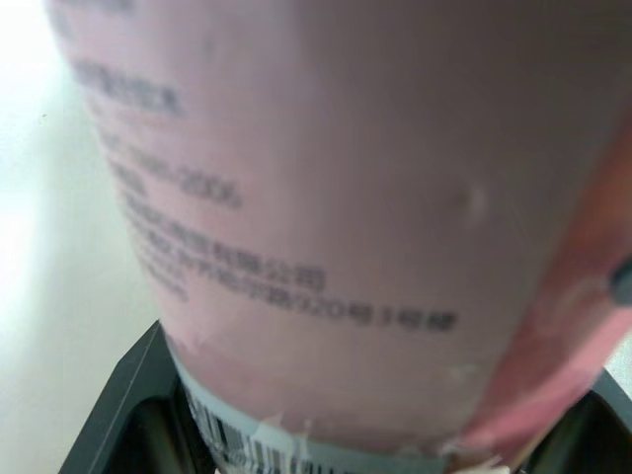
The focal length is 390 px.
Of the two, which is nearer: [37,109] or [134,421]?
[134,421]

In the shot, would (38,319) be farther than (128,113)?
Yes

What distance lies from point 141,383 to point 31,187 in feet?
0.369

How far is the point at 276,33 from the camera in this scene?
4.5 cm

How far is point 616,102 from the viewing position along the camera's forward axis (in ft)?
0.154

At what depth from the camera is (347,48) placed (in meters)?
0.045

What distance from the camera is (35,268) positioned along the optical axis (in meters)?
0.128

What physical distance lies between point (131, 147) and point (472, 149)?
5.0 centimetres

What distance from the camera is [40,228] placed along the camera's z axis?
0.431 ft

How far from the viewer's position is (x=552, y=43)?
0.045m

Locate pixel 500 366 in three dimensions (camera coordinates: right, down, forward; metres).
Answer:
(0.026, 0.019, 0.055)

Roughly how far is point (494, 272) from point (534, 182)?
0.013 m

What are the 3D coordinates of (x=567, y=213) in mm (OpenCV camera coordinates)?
(34, -3, 52)

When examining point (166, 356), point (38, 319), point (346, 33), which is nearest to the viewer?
point (346, 33)

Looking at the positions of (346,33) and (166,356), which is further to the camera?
(166,356)

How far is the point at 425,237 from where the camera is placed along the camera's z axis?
0.050 meters

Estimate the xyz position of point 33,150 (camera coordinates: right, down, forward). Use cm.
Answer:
(-10.2, -3.1, 13.9)

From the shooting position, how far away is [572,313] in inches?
2.40

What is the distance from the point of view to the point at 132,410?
0.190ft

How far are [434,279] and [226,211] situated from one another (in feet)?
0.097

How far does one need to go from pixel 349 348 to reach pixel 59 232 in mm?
120

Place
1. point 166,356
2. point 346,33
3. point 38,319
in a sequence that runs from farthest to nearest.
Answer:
point 38,319 > point 166,356 > point 346,33
